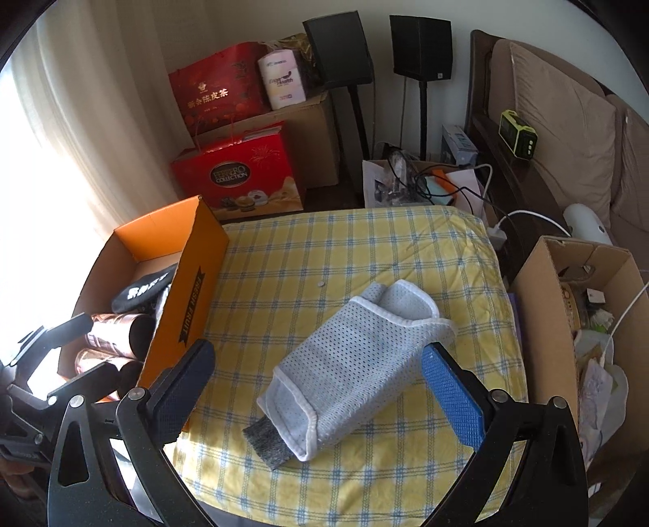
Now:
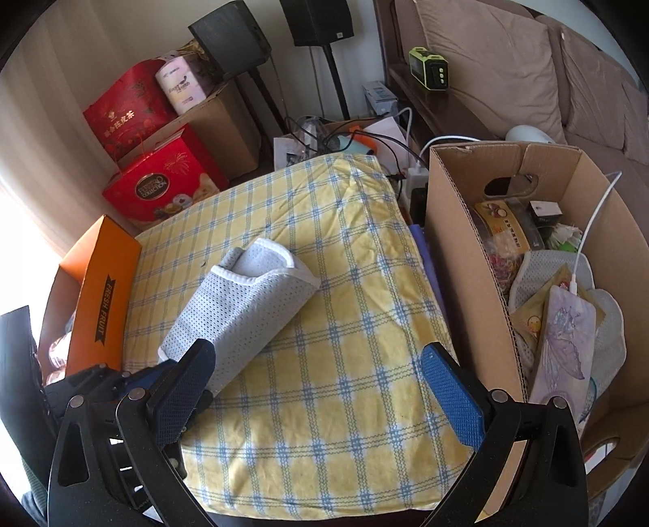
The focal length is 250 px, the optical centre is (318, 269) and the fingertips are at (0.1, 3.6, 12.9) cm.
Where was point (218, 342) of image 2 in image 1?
[375, 381]
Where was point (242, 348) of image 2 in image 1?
[395, 387]
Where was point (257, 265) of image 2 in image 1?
[404, 307]
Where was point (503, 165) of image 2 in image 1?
[579, 258]
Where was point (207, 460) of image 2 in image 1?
[315, 482]
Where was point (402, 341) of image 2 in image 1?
[502, 387]
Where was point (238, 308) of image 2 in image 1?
[397, 349]
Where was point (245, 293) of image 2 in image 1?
[400, 334]
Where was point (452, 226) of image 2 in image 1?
[542, 303]
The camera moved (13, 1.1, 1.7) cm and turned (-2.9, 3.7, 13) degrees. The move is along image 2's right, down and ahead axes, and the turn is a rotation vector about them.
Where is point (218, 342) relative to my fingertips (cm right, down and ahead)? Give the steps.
In image 1: (375, 381)
Lens distortion: too large to triangulate
Estimated depth ~ 16.0 cm
Right of the camera ~ -7.0 cm
Down from the camera ~ 5.2 cm
From the fingertips = (right, down, depth) - fingertips = (-7.0, 5.2, 16.0) - (0.1, 3.6, 12.9) = (-7.1, 1.6, 3.1) cm
Is that point where the fingertips would close? no
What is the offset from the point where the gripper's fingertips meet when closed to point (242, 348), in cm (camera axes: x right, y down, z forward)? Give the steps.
In image 1: (395, 387)
Lens distortion: too large to triangulate
Estimated depth ~ 16.8 cm
Right of the camera ~ -5.5 cm
Down from the camera ~ 5.7 cm
From the fingertips = (right, down, depth) - fingertips = (-5.5, 5.7, 16.8) - (0.1, 3.6, 12.9) = (-5.6, 2.1, 3.9) cm
Is that point where the fingertips would close? no
